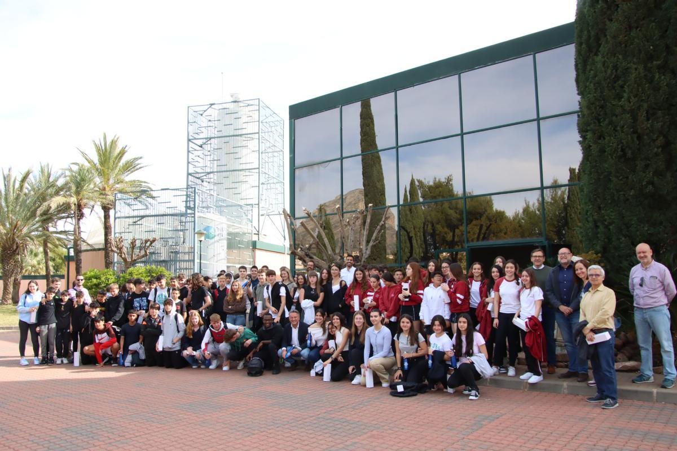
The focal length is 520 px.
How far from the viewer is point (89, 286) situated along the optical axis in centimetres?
2112

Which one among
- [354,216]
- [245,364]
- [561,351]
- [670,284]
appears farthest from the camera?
[354,216]

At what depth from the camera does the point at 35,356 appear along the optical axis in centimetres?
1197

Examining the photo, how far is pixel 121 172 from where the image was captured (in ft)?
96.5

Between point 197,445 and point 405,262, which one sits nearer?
point 197,445

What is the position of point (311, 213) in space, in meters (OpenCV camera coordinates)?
(-0.95, -0.41, 18.30)

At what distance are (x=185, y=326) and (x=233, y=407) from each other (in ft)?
14.5

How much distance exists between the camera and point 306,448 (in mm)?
5156

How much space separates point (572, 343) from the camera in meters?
7.59

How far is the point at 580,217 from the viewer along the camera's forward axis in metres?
9.65

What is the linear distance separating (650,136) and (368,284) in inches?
209

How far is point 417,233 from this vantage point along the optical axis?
16.3 meters

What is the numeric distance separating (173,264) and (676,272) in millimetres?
22210

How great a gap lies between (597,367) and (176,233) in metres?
22.9

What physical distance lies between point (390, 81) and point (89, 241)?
3354cm

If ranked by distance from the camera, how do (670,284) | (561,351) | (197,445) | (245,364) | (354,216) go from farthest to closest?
(354,216) > (245,364) > (561,351) > (670,284) > (197,445)

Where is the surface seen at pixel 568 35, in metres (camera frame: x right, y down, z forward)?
(6.21, -5.13, 13.96)

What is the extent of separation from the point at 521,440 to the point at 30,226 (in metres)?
32.7

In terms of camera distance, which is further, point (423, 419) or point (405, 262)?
point (405, 262)

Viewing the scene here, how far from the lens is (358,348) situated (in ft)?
28.7

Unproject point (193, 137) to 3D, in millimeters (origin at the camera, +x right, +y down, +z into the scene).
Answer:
(-13700, -8327, 48875)

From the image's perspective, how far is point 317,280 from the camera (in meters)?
10.4

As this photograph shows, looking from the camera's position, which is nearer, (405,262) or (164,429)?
(164,429)
